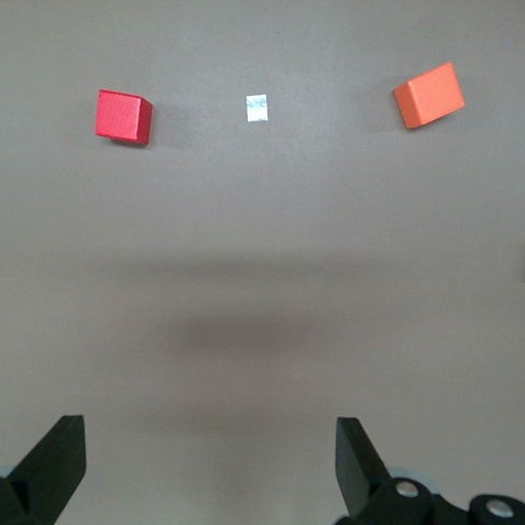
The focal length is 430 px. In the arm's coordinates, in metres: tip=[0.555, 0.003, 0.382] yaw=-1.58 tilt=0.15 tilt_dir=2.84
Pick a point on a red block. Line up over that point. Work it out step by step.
Red block: at (123, 115)
Spot straight below the gripper: (243, 243)
Error right in the image ≈ -0.130 m
Error up in the image ≈ 0.155 m
Image right, in the arm's axes = (cos(yaw), sin(yaw)) = (cos(-1.58), sin(-1.58)) = (-0.009, -1.000)
Image up, in the arm's axes = (-sin(yaw), cos(yaw)) = (1.000, -0.009)
Move = error right × image right + error up × image up = -0.130 × (-0.009, -1.000) + 0.155 × (1.000, -0.009) = (0.156, 0.129) m
New position = tip + move = (0.555, 0.003) + (0.156, 0.129) = (0.711, 0.132) m
Distance to move = √(0.156² + 0.129²) = 0.202 m
Lined up before the move (within 0.02 m)? 0.202 ≥ 0.02, so no
